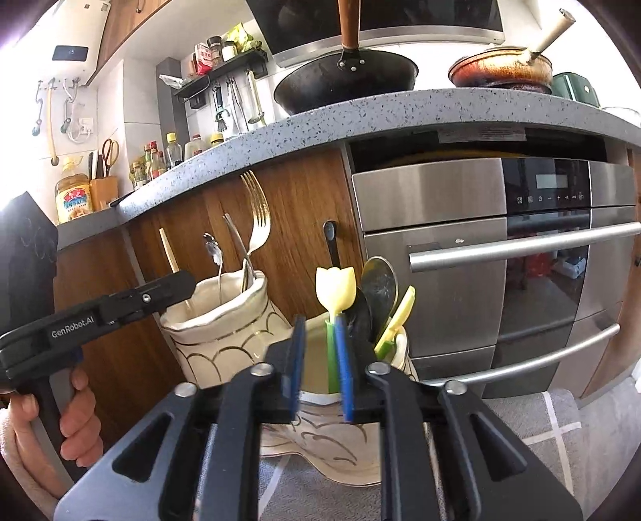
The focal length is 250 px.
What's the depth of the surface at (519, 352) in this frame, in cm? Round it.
I'd estimate 31 centimetres.
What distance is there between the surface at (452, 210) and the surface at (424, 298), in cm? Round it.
Around 13 centimetres, point to point.
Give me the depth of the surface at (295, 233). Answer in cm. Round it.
Roughly 33 centimetres.
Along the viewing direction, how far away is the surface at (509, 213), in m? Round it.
Somewhere near 0.25 metres.
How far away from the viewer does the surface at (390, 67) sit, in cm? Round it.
Roughly 36 centimetres from the viewpoint.
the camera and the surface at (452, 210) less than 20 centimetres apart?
no
